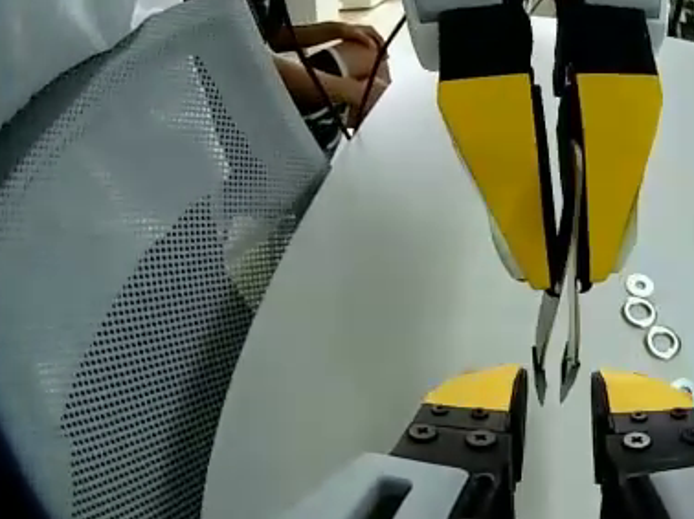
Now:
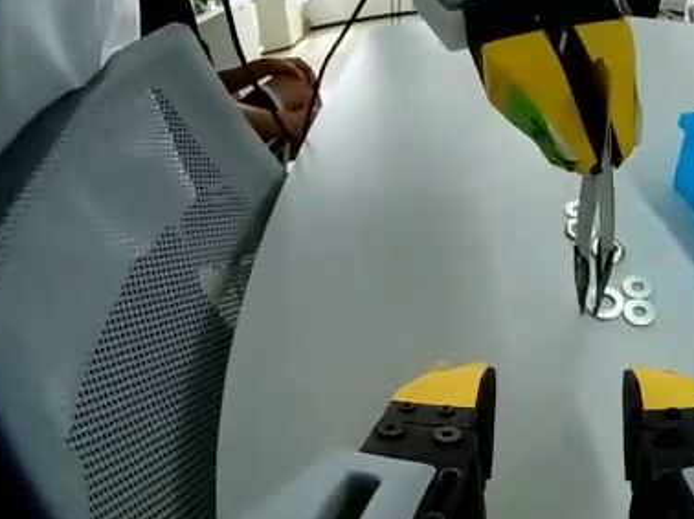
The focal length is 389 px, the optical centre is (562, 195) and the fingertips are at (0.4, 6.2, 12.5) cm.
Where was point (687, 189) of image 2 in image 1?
out of view
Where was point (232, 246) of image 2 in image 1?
[264, 229]
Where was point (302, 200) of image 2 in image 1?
[342, 198]
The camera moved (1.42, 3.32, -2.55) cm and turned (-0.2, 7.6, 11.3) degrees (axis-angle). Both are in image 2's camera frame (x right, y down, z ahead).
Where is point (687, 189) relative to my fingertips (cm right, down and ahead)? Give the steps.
In image 1: out of view, so can't triangulate
Depth by eye ≈ 25.2 cm
Right of the camera ≈ 8.4 cm
Down from the camera ≈ -0.4 cm
Offset = (right, down, depth) − fingertips = (8.4, -0.4, 25.2) − (0.4, 6.2, 12.5) = (8.0, -6.6, 12.7) cm
Would the fingertips close on that exact spot? no
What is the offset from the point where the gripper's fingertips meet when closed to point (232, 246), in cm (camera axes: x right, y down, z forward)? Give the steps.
In image 1: (264, 229)
Lens distortion: too large to triangulate
Depth by eye ≈ 18.6 cm
Right of the camera ≈ -21.8 cm
Down from the camera ≈ 3.4 cm
Offset = (right, down, depth) − fingertips = (-21.8, 3.4, 18.6) − (0.4, 6.2, 12.5) = (-22.2, -2.8, 6.1) cm
Would the fingertips close on that exact spot? no
